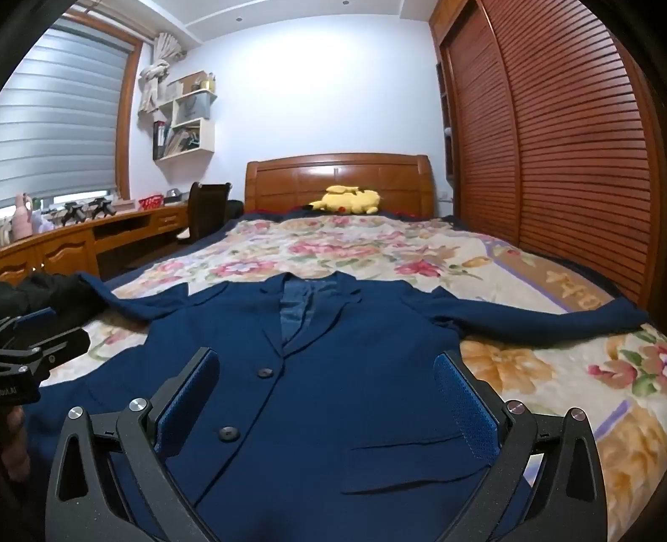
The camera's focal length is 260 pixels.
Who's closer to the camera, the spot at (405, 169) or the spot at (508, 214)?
the spot at (508, 214)
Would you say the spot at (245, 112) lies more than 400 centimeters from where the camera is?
nope
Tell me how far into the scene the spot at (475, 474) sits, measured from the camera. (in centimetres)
around 12.6 centimeters
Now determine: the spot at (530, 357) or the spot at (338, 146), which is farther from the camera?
the spot at (338, 146)
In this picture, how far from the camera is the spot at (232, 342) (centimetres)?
around 34.7 centimeters
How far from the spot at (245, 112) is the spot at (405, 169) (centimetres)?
around 143.2 centimeters
